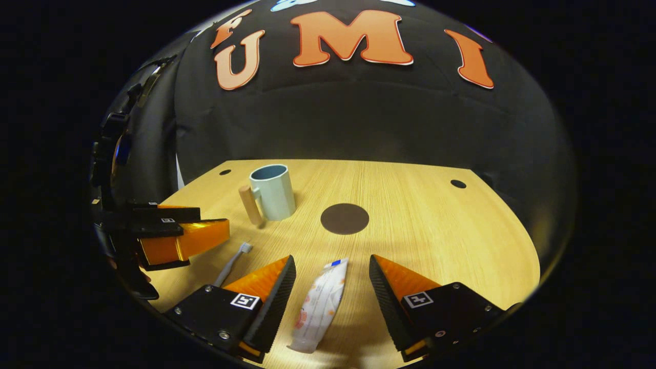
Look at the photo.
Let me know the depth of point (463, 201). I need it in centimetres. 31.7
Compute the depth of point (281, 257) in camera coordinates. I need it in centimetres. 23.2
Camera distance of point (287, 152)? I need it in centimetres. 59.6
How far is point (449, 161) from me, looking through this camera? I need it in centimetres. 46.8
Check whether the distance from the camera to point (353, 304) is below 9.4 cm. No
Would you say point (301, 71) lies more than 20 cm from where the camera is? Yes
